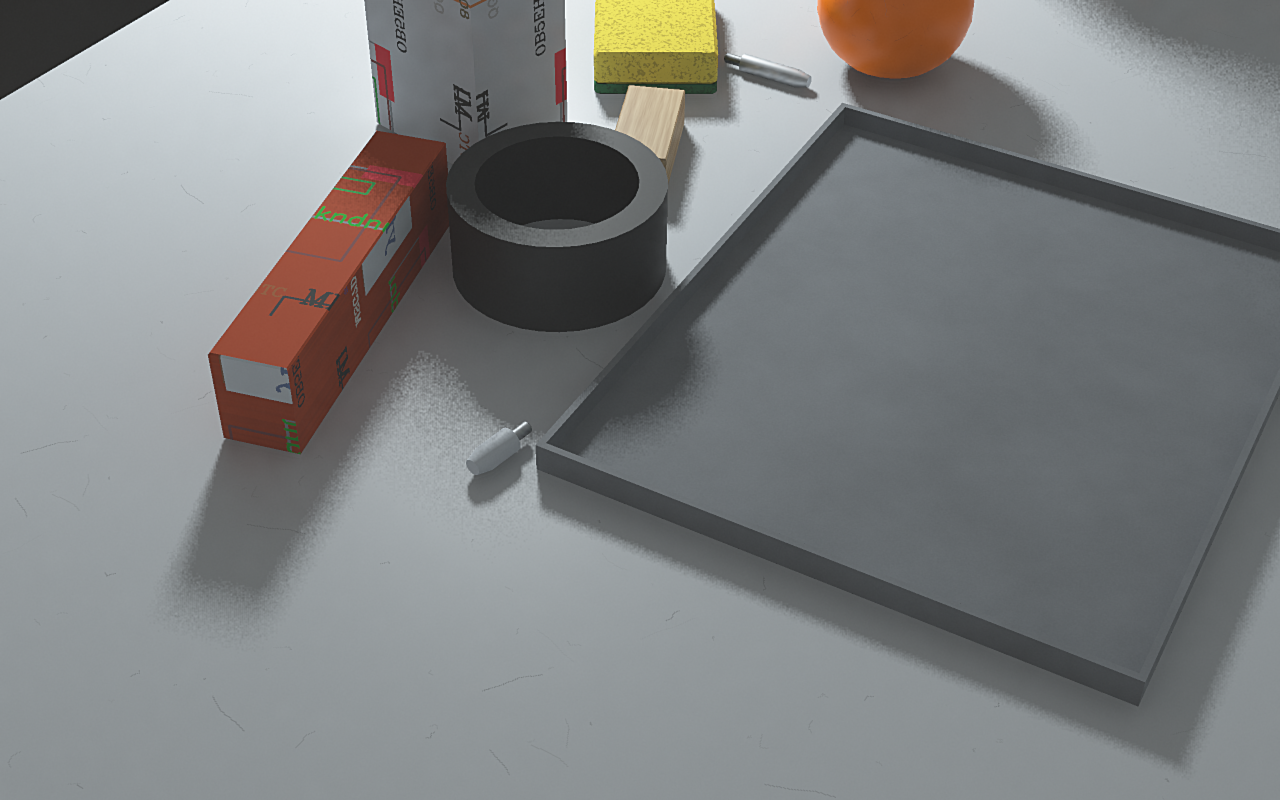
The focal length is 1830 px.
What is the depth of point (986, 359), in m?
0.820
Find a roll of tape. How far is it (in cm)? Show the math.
Position in the image: (562, 261)
Edges: (449, 227), (666, 227)
Span in the image = 666 - 449 = 217 px
True span ≈ 9.9 cm
Depth = focal length * true span / span in the image = 1830 * 9.9 / 217 = 83.5 cm
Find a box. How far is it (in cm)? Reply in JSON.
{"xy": [331, 294], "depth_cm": 78.0}
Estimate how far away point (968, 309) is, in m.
0.847
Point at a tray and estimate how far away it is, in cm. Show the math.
Position in the image: (954, 392)
Edges: (696, 265), (1240, 480)
Span in the image = sqrt((1240 - 696)^2 + (480 - 265)^2) = 585 px
True span ≈ 26.2 cm
Depth = focal length * true span / span in the image = 1830 * 26.2 / 585 = 82.0 cm
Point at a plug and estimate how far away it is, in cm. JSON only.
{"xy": [497, 449], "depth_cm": 76.2}
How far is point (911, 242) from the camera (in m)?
0.886
